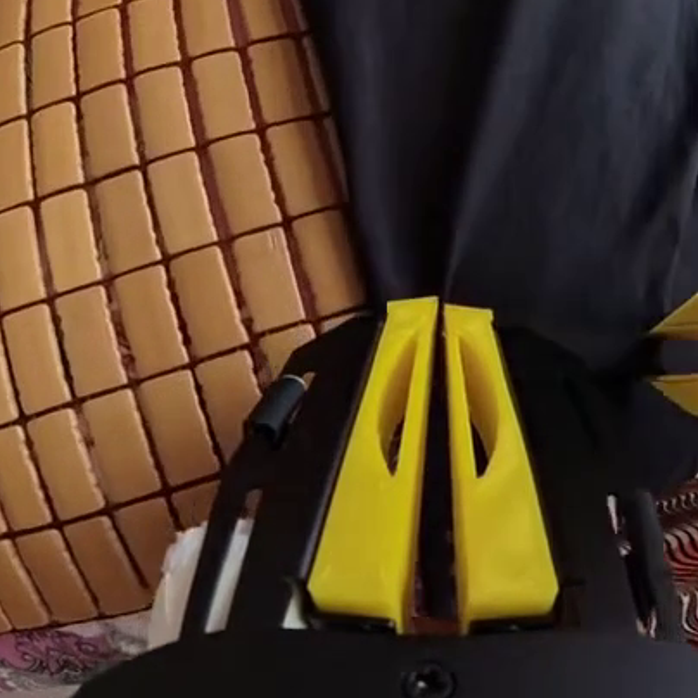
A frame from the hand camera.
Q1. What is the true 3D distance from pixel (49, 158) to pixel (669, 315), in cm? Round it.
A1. 25 cm.

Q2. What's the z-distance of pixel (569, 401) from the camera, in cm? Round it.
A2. 9 cm.

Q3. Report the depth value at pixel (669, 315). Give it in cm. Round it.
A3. 17 cm.

